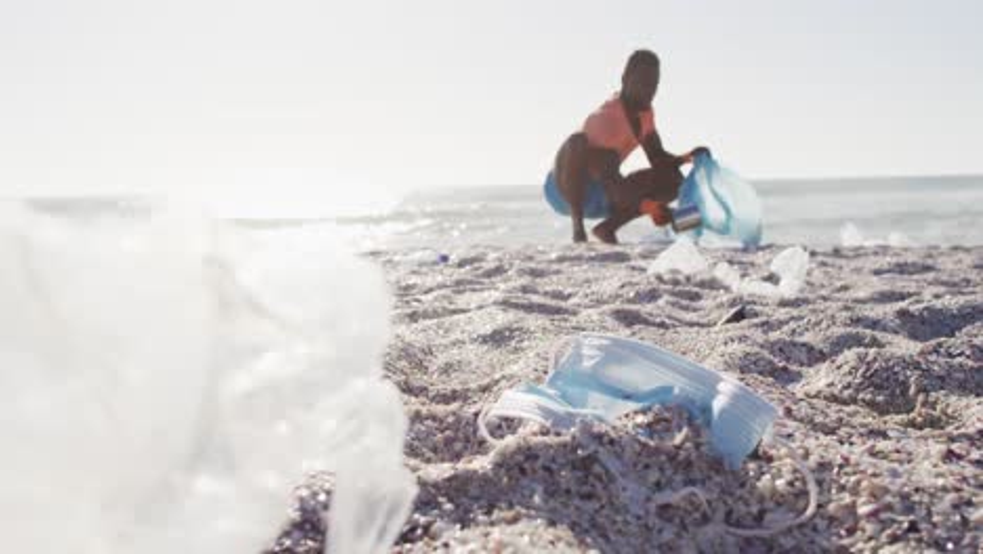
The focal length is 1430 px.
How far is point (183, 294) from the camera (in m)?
0.721
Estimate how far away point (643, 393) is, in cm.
84.9
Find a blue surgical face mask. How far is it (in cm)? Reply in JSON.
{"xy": [641, 387], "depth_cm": 85.0}
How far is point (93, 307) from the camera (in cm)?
71.1
